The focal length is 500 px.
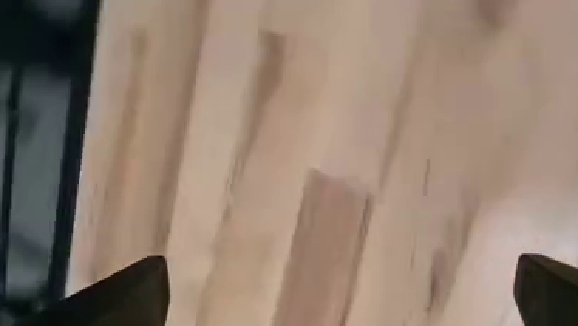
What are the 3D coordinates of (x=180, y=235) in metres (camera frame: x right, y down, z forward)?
(-0.071, 0.048, 0.328)

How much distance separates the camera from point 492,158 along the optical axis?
220 mm

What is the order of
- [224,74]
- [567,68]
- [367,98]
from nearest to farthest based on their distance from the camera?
[567,68] < [367,98] < [224,74]

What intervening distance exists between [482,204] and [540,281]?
13.4 cm

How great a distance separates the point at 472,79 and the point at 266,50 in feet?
0.37

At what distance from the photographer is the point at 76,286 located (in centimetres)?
39.3

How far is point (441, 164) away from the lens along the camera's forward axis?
232 mm

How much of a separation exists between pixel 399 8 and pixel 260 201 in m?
0.13

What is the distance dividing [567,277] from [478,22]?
0.521ft

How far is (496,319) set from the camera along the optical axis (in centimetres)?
22.2

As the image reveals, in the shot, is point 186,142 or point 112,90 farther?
point 112,90

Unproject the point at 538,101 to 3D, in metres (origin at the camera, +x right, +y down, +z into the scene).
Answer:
(0.105, -0.026, 0.209)

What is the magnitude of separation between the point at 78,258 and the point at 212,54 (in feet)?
0.66

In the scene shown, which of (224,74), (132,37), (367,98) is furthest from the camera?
(132,37)

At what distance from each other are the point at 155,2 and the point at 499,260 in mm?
255

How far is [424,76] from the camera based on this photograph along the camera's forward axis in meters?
0.23

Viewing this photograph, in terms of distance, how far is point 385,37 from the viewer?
244 mm

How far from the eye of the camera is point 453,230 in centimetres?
23.0

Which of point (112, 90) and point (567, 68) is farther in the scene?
point (112, 90)

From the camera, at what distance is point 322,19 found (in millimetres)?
263

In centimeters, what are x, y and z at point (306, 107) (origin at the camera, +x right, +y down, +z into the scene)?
(1.0, -2.9, 27.0)

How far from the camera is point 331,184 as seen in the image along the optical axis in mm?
265
